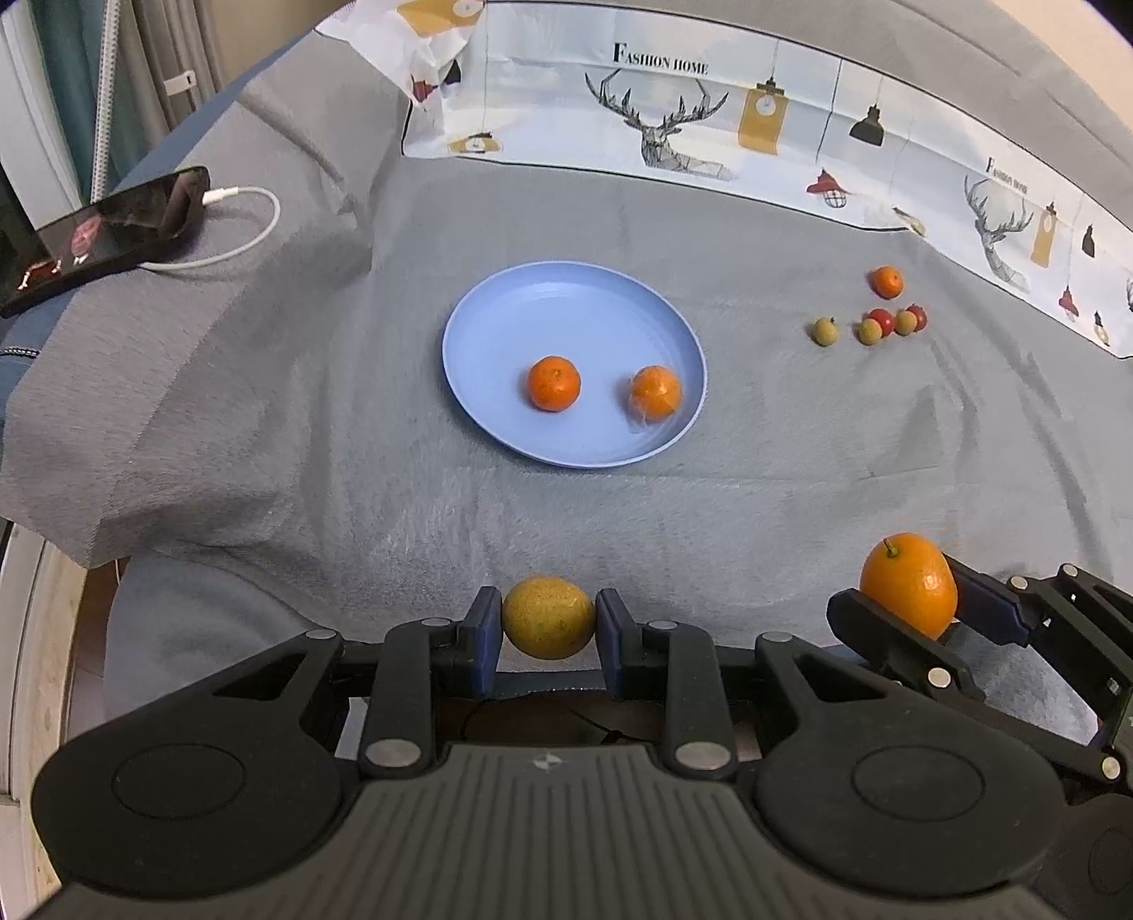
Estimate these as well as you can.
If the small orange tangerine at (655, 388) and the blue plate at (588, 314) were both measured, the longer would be the blue plate.
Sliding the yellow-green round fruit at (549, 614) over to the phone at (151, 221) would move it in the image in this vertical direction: up.
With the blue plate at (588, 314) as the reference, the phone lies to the left in the picture.
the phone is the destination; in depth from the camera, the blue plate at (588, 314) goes closer
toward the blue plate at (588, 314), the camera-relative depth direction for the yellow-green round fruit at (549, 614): farther
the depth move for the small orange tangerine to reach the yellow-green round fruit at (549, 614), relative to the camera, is closer
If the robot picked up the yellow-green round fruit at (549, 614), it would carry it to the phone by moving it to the left in the frame.
